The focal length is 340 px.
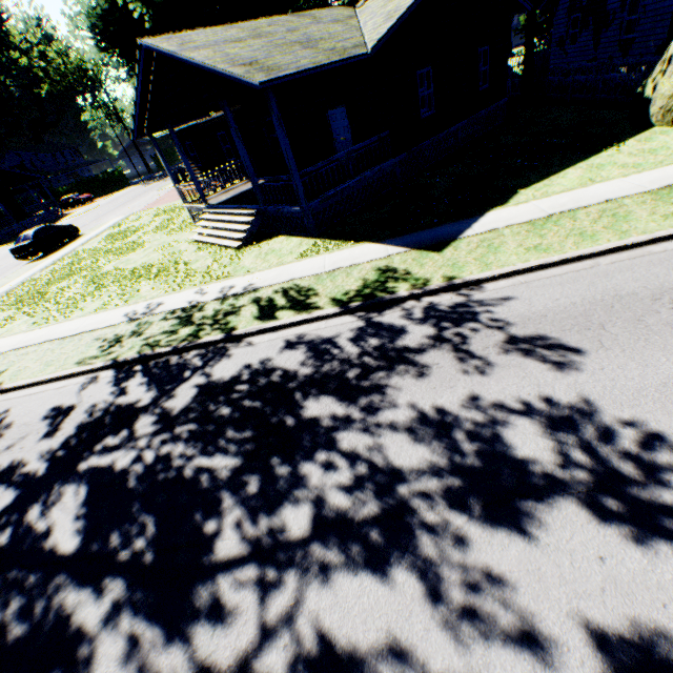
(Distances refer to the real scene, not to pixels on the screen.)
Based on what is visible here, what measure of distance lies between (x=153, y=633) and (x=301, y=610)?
1.59m

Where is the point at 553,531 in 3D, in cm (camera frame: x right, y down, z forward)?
(210, 189, 326)

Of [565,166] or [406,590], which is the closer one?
[406,590]

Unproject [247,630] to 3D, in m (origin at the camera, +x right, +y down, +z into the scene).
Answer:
(-0.86, 2.86, 3.28)

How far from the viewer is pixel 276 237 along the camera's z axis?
1293cm

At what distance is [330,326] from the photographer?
7.11m

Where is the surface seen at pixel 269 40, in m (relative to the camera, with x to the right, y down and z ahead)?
(-2.22, -9.83, 11.18)

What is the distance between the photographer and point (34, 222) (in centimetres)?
4044

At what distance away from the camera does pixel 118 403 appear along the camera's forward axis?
6.91 m

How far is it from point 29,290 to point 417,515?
20.6 m

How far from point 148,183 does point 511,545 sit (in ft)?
192

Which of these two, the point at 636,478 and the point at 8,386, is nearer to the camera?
the point at 636,478

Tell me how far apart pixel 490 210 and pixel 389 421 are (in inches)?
293

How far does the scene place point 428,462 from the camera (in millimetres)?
4145

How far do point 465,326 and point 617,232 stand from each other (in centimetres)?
404

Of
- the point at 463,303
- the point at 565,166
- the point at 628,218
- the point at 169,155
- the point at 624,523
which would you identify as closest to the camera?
the point at 624,523

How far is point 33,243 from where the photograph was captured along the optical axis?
865 inches

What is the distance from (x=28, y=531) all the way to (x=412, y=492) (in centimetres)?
555

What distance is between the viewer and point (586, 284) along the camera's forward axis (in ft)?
19.8

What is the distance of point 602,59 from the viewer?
1938cm

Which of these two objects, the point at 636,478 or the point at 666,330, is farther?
the point at 666,330

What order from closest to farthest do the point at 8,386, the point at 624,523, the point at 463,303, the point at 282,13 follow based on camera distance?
the point at 624,523
the point at 463,303
the point at 8,386
the point at 282,13

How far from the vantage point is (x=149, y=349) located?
26.8 feet
